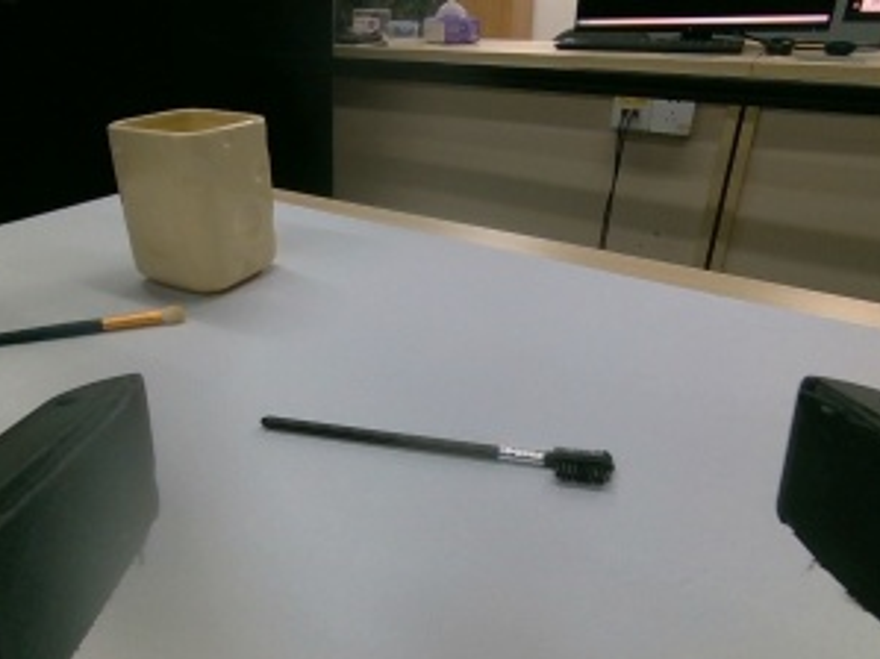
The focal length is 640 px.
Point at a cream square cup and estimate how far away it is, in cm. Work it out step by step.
Position in the image: (189, 154)
Edges: (124, 210), (273, 189)
Size in the image = sqrt((273 - 124)^2 + (210 - 189)^2) = 150 px
Real size: about 10.0 cm
Depth = focal length * real size / size in the image = 640 * 10.0 / 150 = 42.7 cm
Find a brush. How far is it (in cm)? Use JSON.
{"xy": [160, 316], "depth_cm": 40.4}
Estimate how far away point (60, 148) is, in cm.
96.5
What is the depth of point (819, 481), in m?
0.077
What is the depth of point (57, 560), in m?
0.065
